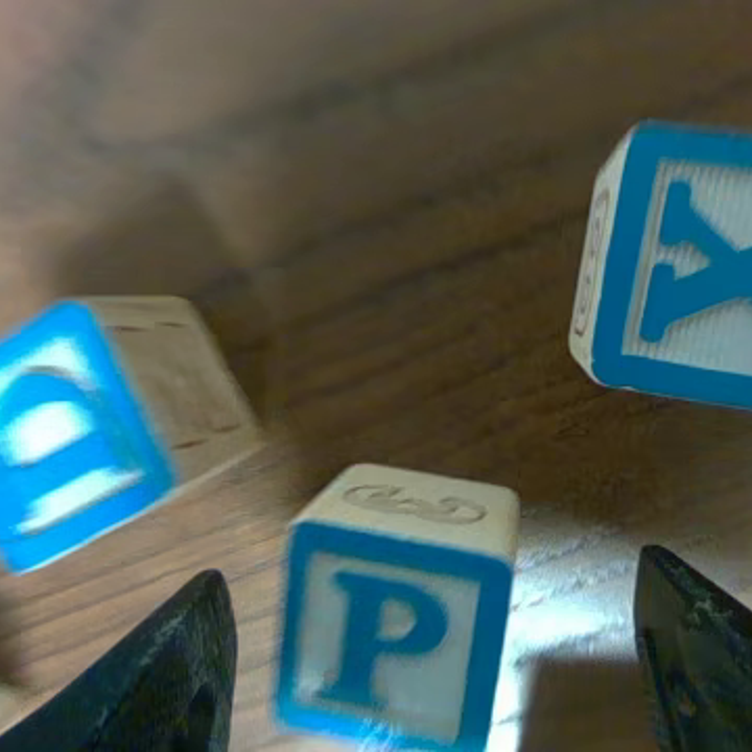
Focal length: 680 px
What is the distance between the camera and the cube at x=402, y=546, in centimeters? about 9 cm
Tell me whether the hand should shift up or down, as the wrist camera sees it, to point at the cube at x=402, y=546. up
